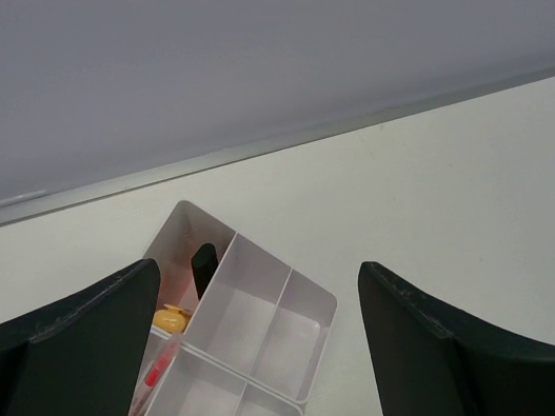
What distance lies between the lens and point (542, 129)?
57.4 centimetres

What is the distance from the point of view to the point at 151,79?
1.300 feet

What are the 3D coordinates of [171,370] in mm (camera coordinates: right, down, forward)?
(-71, 109, 271)

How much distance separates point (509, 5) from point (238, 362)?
0.518 meters

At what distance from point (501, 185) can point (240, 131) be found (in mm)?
333

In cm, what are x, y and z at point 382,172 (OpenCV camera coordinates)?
(13.0, -4.4, 51.0)

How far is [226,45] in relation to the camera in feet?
1.301

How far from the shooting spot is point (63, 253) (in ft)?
1.380

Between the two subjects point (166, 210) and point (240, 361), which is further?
point (166, 210)

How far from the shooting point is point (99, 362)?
0.324 ft

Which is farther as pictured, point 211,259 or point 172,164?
point 172,164

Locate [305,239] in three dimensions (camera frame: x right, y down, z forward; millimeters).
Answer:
(31, 35, 453)

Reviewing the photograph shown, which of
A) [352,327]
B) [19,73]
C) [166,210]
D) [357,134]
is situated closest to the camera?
[19,73]

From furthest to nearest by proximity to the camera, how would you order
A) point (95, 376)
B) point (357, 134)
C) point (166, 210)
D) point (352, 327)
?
1. point (357, 134)
2. point (166, 210)
3. point (352, 327)
4. point (95, 376)

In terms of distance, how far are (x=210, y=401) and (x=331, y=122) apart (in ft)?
1.218

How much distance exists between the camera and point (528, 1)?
1.672 feet

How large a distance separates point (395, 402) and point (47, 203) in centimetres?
45.8

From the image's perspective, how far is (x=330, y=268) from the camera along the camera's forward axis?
0.438 metres

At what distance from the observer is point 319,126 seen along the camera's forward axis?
1.804 ft

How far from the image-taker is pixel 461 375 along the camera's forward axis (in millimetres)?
69

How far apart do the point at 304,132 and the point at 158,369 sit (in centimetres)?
36.0

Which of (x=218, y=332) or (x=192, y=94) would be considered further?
(x=192, y=94)

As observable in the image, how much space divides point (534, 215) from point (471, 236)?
0.093 m
